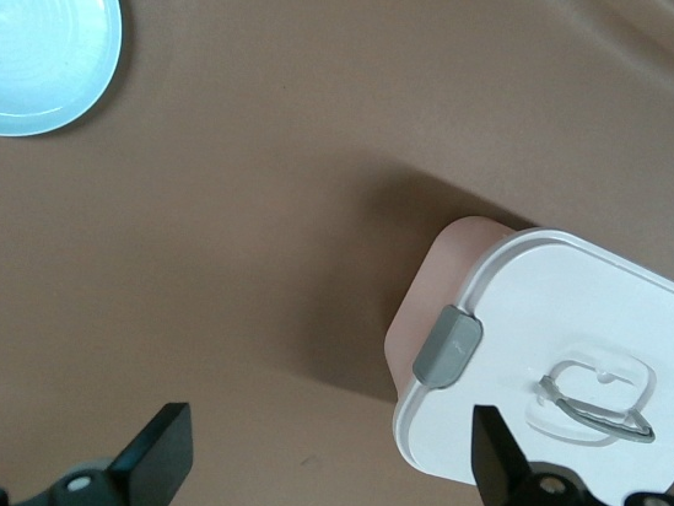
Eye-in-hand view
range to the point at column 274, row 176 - 45 centimetres.
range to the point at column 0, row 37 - 38 centimetres.
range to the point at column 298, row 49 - 42 centimetres.
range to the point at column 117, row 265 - 46 centimetres.
